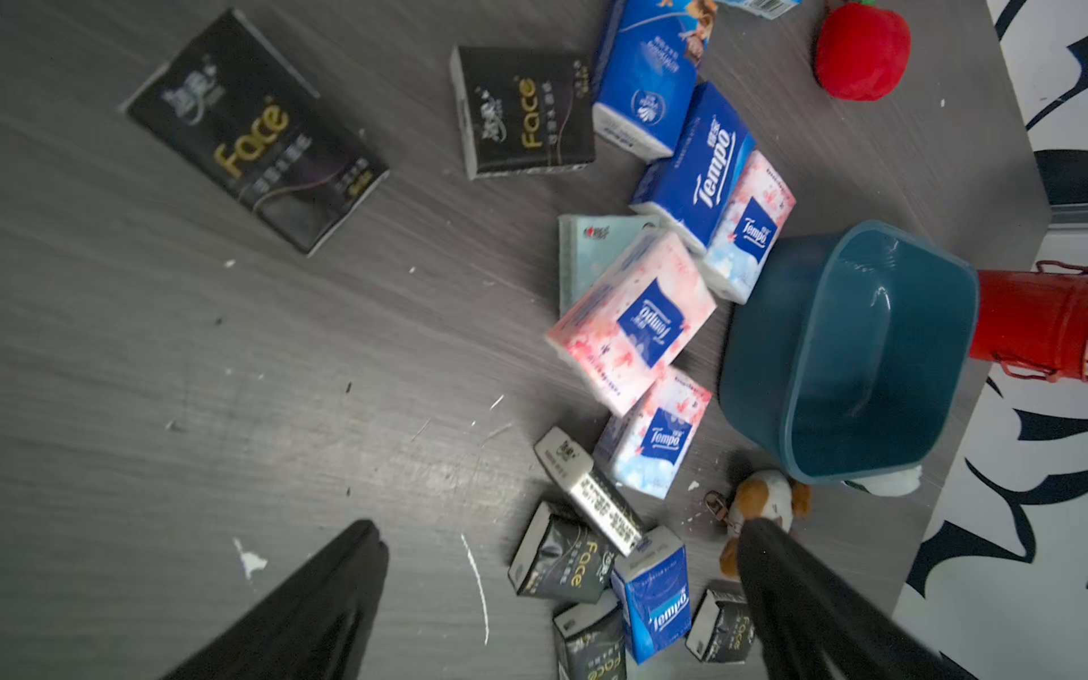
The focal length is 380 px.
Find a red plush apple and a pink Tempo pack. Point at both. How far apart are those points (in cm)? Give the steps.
Red plush apple: pixel (863, 48), depth: about 25.3 cm
Pink Tempo pack: pixel (632, 322), depth: about 17.1 cm
Gap across the image: about 24.3 cm
Depth gap = 25.3 - 17.1 = 8.2 cm
Total distance = sqrt(gap across the image^2 + depth gap^2) = sqrt(24.3^2 + 8.2^2) = 25.6 cm
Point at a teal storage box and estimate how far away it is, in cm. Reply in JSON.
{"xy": [848, 343], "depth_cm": 35.1}
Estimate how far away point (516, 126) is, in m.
0.169
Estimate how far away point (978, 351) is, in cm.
38.5
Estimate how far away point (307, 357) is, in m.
0.168
